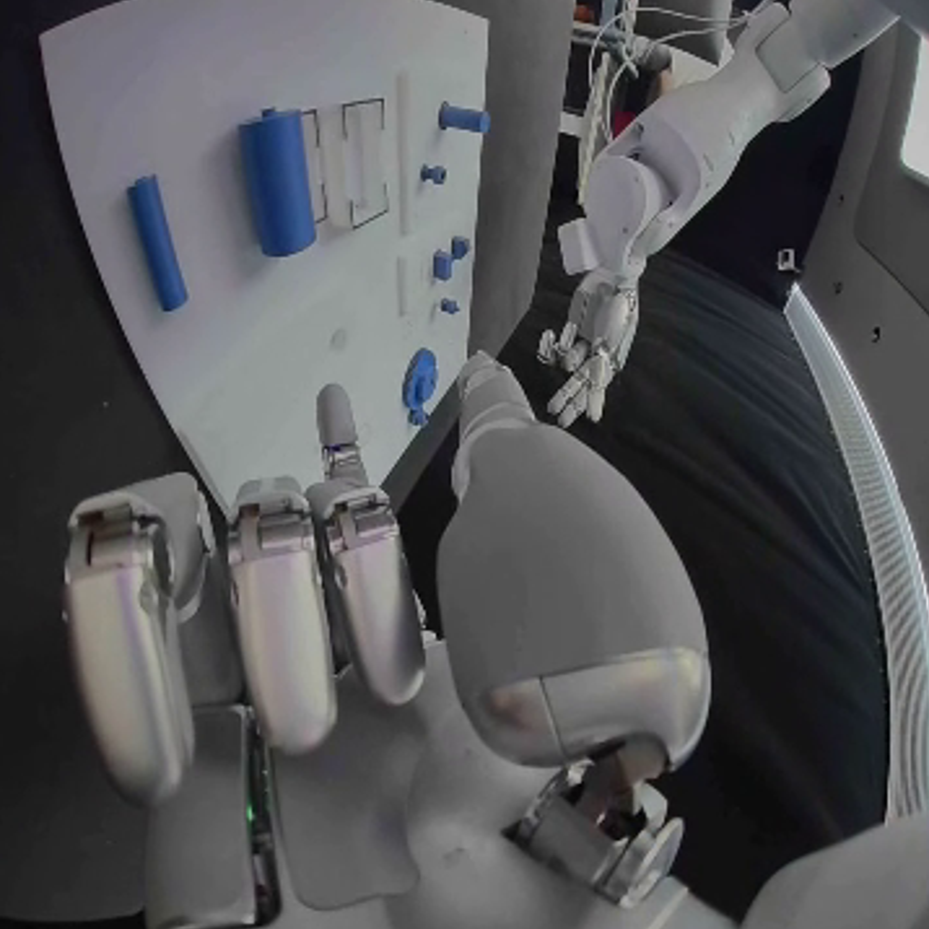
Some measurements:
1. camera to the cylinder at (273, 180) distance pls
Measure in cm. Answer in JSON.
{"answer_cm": 14.2}
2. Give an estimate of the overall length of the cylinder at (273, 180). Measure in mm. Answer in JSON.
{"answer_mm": 62}
